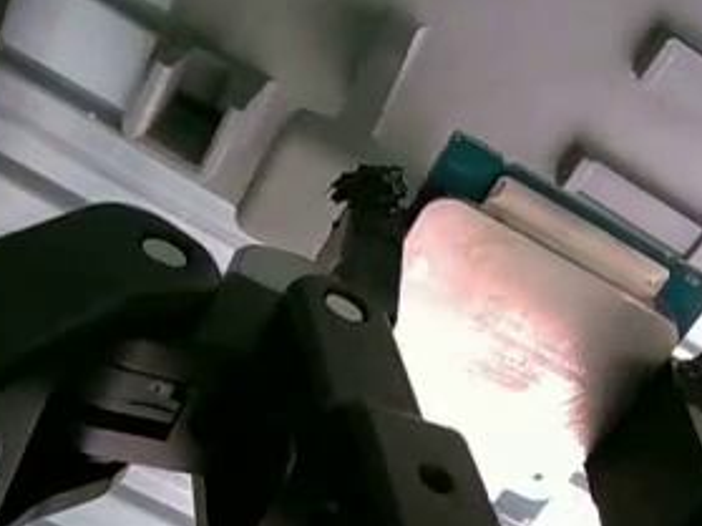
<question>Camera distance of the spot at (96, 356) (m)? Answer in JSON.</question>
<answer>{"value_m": 0.099}</answer>
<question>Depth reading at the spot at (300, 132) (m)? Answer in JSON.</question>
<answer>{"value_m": 0.222}</answer>
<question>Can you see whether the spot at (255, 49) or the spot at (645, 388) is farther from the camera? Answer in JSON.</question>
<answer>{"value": "spot at (255, 49)"}</answer>
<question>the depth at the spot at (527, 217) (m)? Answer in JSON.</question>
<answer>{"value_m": 0.137}</answer>
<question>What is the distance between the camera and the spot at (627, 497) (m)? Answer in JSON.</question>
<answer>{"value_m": 0.138}</answer>
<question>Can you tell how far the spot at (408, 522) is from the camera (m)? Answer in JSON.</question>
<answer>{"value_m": 0.077}</answer>
